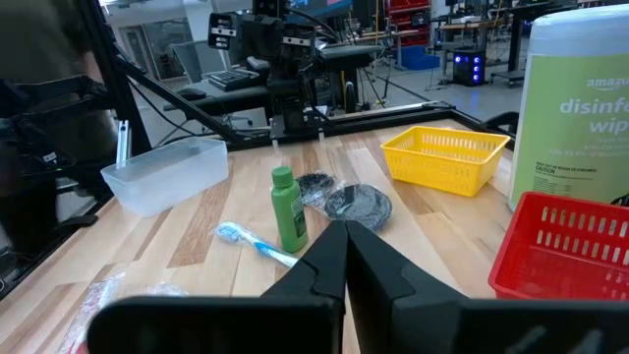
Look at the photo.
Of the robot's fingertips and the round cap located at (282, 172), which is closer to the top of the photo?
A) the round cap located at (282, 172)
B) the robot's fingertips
A) the round cap located at (282, 172)
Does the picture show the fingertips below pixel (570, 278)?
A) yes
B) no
B) no
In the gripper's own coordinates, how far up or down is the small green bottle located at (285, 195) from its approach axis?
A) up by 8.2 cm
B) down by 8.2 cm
B) down by 8.2 cm
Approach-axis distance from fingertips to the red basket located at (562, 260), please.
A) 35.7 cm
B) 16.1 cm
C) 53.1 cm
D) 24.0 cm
B) 16.1 cm
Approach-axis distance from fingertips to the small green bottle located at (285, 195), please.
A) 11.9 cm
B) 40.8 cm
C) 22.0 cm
C) 22.0 cm
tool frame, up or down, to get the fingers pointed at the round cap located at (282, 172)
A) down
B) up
A) down
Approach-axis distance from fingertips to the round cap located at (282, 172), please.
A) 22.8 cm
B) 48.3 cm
A) 22.8 cm
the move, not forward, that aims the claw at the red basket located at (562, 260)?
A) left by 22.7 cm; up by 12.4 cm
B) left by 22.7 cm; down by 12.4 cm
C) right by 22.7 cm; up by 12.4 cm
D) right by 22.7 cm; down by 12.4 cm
D) right by 22.7 cm; down by 12.4 cm
